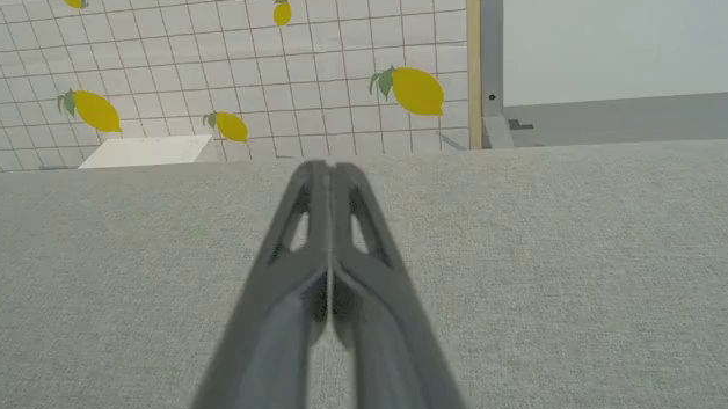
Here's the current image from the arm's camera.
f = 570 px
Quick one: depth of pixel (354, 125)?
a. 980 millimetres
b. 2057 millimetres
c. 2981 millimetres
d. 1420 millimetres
a.

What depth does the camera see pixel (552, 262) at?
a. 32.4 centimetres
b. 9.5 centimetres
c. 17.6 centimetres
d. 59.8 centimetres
a.

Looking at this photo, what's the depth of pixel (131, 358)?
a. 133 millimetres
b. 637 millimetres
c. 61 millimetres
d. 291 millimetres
d.

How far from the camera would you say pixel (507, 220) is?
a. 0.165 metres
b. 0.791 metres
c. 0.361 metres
c.

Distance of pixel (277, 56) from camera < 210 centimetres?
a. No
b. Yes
b.

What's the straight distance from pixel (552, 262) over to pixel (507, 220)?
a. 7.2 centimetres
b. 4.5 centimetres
b.

